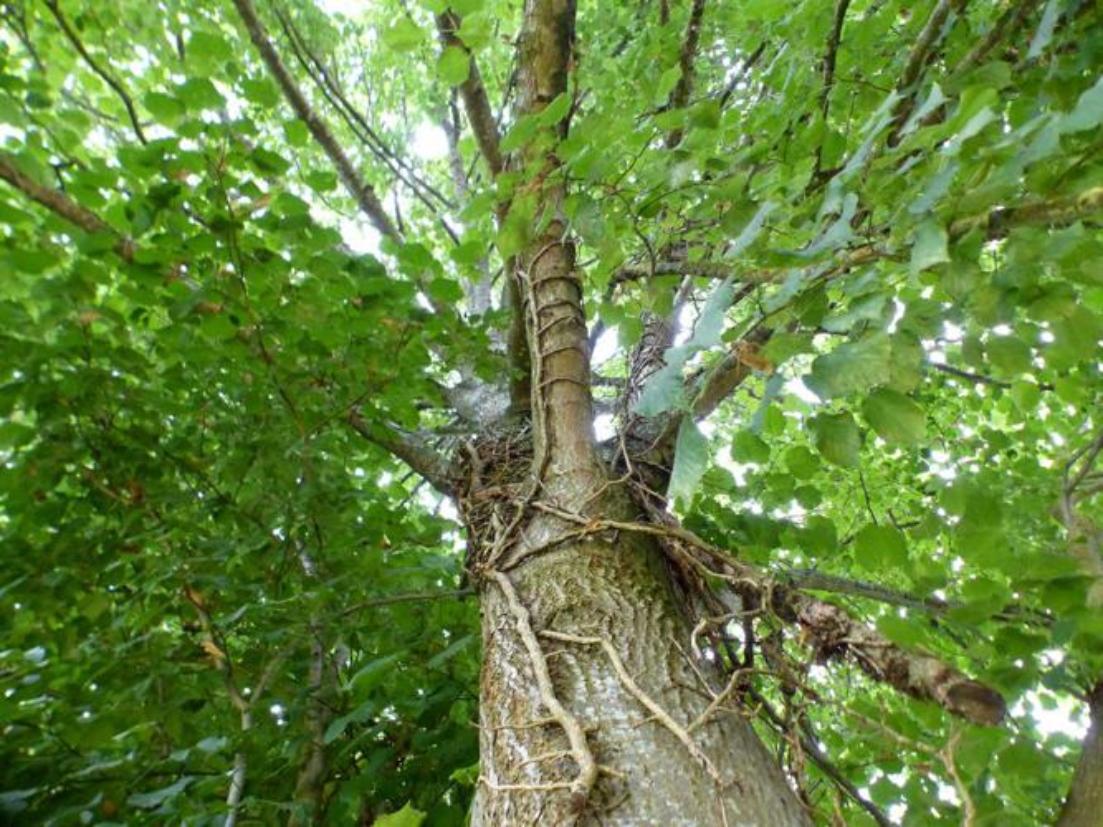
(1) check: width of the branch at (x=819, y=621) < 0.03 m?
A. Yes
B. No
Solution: B
